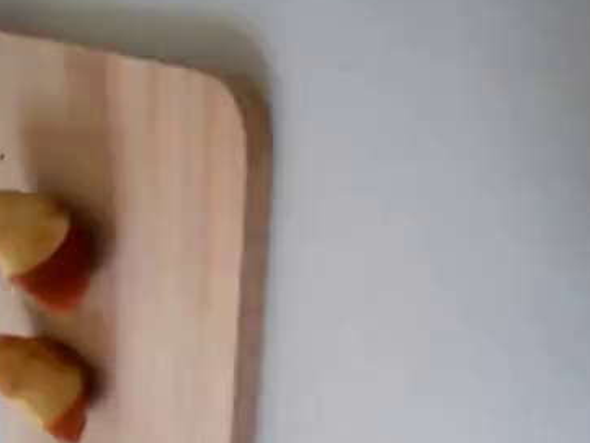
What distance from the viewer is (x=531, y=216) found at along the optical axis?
0.087 meters

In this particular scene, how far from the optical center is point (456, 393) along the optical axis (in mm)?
98

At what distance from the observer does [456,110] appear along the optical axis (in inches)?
3.68

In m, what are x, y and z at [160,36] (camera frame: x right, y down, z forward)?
(-0.030, -0.041, 0.138)

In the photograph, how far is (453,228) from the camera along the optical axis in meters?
0.096

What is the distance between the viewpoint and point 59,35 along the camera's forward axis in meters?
0.169

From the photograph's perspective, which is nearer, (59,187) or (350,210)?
(350,210)

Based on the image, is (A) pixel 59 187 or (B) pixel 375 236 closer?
(B) pixel 375 236

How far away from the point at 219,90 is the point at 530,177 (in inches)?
2.45

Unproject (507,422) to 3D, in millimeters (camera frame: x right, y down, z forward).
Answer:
(37, 34, 93)

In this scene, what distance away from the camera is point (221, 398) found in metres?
0.132

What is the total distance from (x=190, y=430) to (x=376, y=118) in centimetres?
9.2

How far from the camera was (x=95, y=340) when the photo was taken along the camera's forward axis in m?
0.165

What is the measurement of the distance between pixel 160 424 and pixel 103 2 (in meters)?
0.109

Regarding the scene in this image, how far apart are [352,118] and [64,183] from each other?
0.309 feet

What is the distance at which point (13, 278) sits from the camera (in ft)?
0.481

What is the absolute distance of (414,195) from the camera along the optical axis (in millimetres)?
100

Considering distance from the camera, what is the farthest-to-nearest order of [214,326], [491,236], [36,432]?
[36,432], [214,326], [491,236]

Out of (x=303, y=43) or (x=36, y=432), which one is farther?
(x=36, y=432)

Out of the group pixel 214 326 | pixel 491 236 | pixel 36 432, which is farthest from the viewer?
pixel 36 432

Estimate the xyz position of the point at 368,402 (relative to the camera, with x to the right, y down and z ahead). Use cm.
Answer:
(1.5, 3.7, 11.2)

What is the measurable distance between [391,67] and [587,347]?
0.055 m

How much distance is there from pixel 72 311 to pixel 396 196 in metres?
0.114
